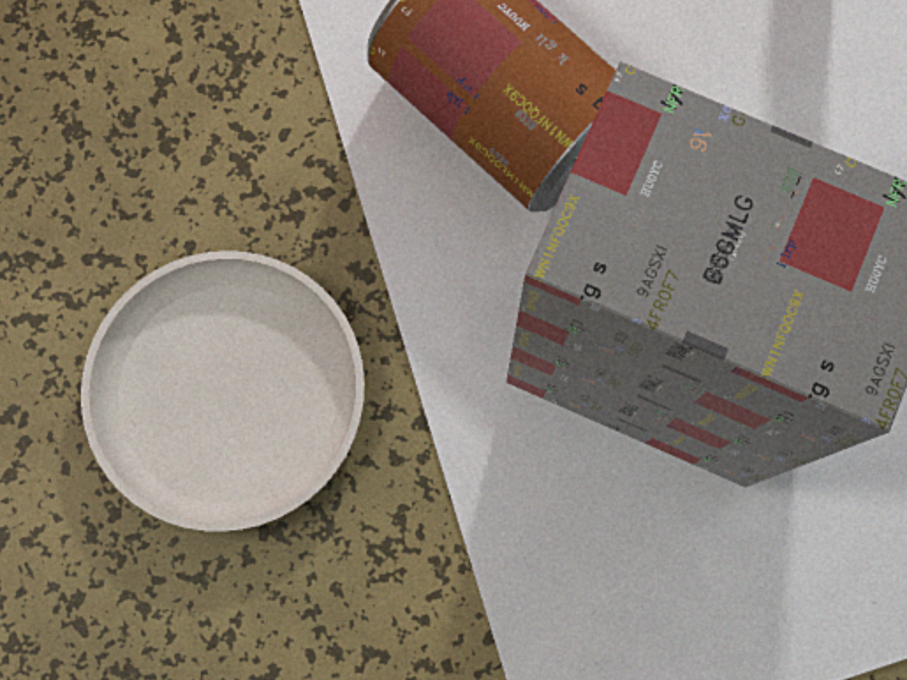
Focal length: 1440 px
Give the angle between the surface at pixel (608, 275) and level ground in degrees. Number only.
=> 0
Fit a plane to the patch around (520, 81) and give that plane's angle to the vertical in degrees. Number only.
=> 80
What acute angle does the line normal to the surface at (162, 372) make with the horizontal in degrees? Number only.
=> 90
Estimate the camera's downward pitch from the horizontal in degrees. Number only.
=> 80
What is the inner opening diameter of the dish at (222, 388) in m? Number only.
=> 0.12
